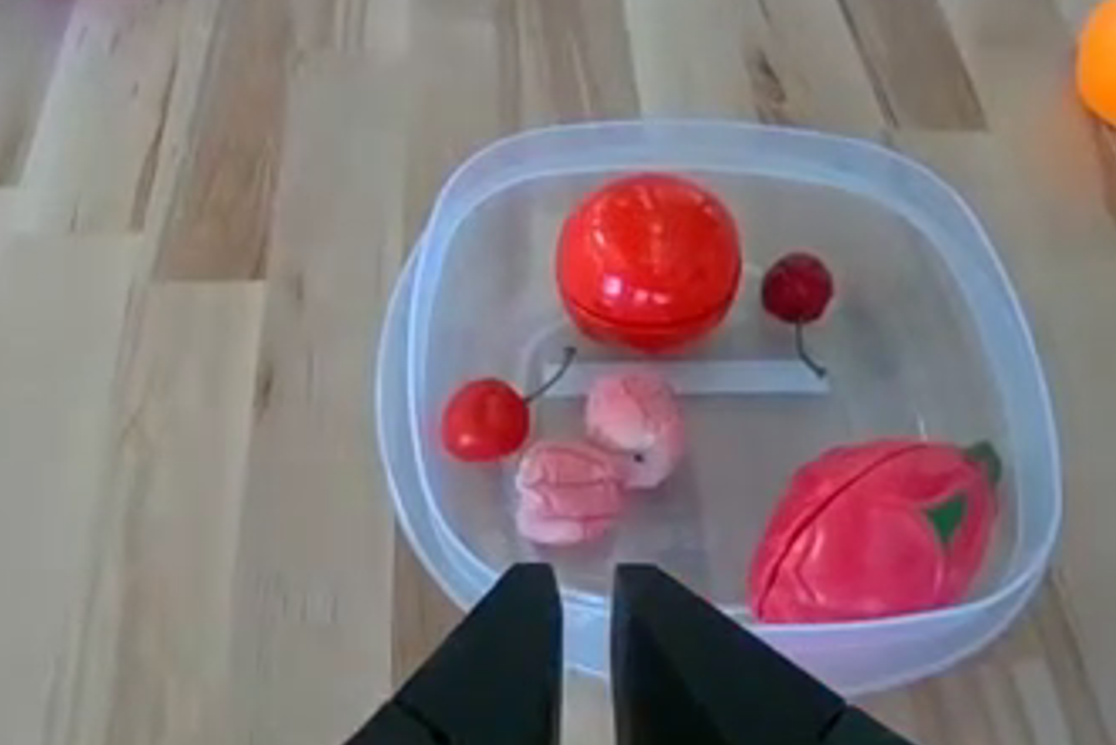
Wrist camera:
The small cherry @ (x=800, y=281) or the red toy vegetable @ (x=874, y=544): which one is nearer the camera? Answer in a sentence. Looking at the small cherry @ (x=800, y=281) and the red toy vegetable @ (x=874, y=544), the camera sits closer to the red toy vegetable.
